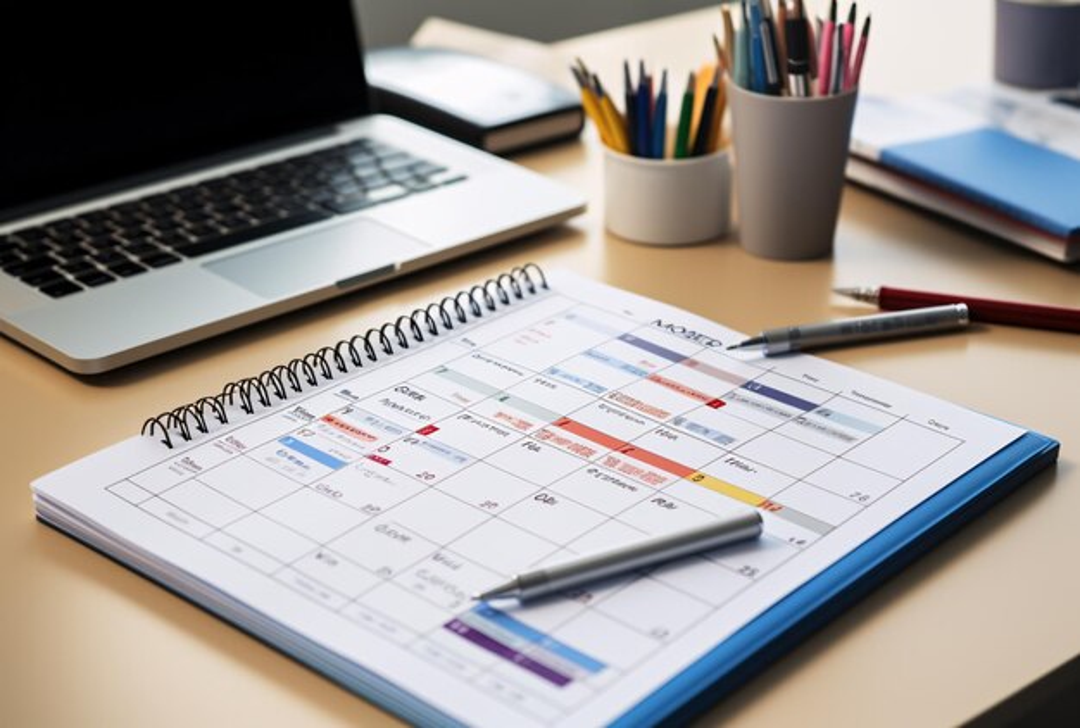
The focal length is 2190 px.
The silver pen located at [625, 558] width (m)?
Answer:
The silver pen located at [625, 558] has a width of 0.010 meters.
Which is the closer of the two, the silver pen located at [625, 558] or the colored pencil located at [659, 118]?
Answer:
For the silver pen located at [625, 558] versus the colored pencil located at [659, 118], closer to the camera is the silver pen.
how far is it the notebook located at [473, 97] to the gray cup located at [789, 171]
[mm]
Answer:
The gray cup located at [789, 171] lies at a distance from the notebook located at [473, 97] of about 315 millimeters.
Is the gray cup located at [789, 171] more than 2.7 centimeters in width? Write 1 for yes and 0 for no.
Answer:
1
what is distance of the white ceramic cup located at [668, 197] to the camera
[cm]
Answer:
The camera sees the white ceramic cup located at [668, 197] at a depth of 136.7 centimeters.
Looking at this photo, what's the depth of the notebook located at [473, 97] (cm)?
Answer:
From the lens, the notebook located at [473, 97] is about 155.9 centimeters away.
